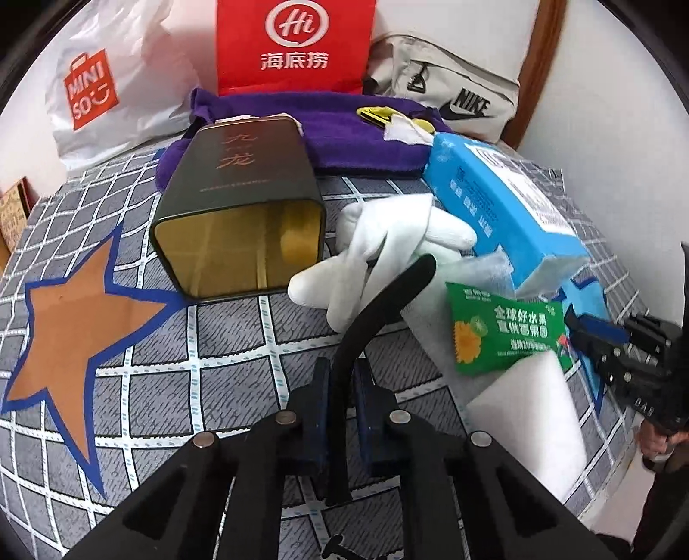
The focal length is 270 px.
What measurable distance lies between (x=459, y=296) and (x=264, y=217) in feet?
0.357

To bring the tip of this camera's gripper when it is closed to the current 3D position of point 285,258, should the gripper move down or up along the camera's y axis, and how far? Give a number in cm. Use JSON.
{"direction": "up", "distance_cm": 5.5}

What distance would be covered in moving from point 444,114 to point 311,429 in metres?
0.503

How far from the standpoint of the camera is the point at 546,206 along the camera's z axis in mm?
158

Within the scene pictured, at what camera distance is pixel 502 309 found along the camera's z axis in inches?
5.50

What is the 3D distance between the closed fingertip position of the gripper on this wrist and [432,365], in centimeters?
5.0

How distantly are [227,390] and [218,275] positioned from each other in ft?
0.188

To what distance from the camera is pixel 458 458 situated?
0.197 ft

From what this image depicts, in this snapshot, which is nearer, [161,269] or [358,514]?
[358,514]

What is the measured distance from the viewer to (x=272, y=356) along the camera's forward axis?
0.125 m

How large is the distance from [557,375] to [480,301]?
0.064 metres

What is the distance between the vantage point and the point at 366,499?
0.092m

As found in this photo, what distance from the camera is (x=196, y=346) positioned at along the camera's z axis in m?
0.121

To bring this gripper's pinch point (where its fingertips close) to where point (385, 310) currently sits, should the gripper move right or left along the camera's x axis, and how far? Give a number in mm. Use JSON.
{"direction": "right", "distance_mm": 19}

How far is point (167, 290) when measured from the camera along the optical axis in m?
0.134

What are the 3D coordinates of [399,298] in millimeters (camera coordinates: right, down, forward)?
(25, 0, 111)

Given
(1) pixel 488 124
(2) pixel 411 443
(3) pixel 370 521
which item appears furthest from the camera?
(1) pixel 488 124

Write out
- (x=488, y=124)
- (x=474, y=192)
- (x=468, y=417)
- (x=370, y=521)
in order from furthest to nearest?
1. (x=488, y=124)
2. (x=474, y=192)
3. (x=468, y=417)
4. (x=370, y=521)

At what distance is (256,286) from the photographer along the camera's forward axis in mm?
141

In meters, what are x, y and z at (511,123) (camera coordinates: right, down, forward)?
(0.484, -0.497, 0.506)

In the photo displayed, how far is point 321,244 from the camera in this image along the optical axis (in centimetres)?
12.6

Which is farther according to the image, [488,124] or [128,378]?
[488,124]

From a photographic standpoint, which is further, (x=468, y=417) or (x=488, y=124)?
(x=488, y=124)

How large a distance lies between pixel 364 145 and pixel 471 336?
177 millimetres

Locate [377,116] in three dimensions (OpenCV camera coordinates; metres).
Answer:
(0.049, -0.242, 0.288)

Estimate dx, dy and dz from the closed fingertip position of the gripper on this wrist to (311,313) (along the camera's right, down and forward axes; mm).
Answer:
(-15, -27, 11)

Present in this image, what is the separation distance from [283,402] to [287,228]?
78 mm
